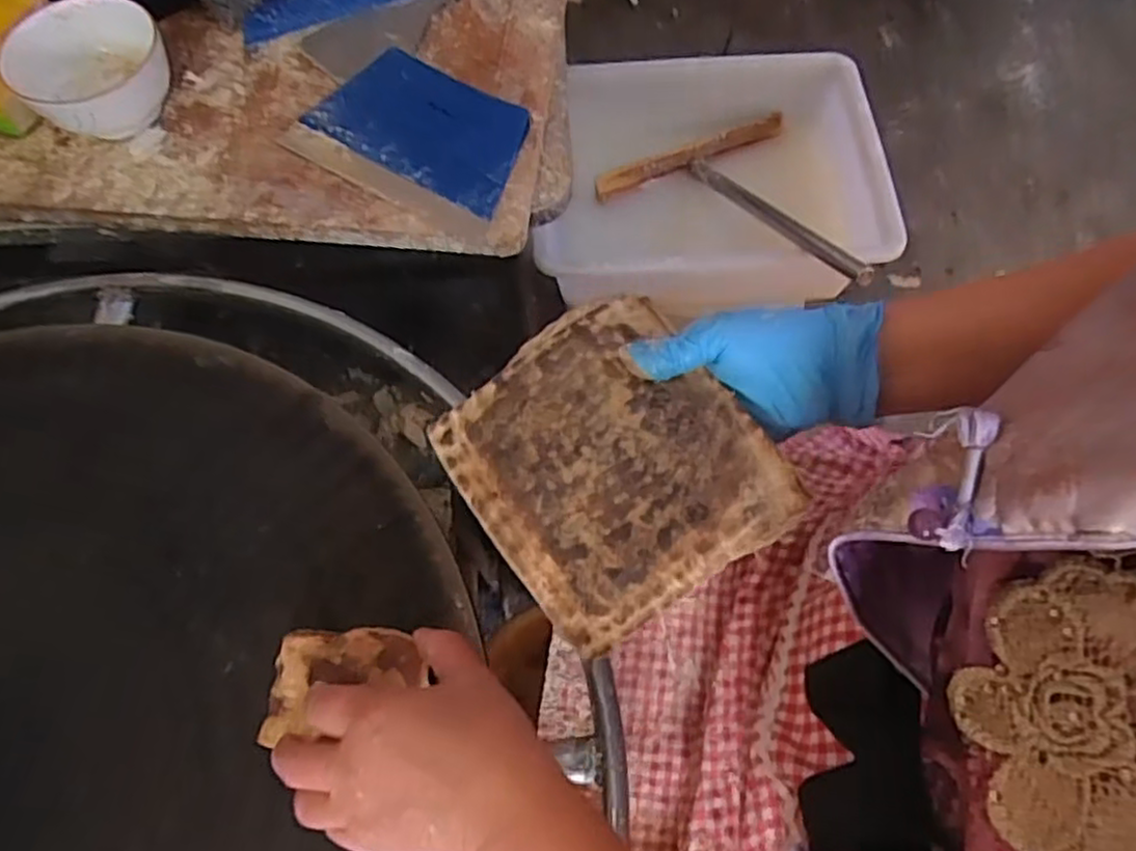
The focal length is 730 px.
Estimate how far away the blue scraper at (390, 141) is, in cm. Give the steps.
Endpoints: (304, 112), (497, 207)
Physical size ≈ 17.3 cm
Size in the image = √((497 - 304)² + (207 - 112)²) = 215 px
Depth = focal length · physical size / size in the image = 730 · 17.3 / 215 = 58.7 cm
